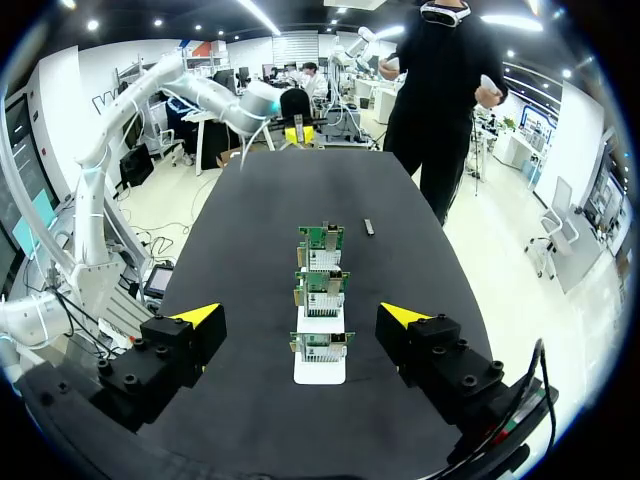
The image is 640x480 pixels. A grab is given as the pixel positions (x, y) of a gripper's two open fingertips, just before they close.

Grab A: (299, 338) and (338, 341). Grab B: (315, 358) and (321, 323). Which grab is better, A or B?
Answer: B

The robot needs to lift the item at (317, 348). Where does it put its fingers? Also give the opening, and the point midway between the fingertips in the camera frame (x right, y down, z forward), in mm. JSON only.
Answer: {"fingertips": [[328, 366], [332, 321]], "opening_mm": 55, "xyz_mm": [24, 120, 209]}

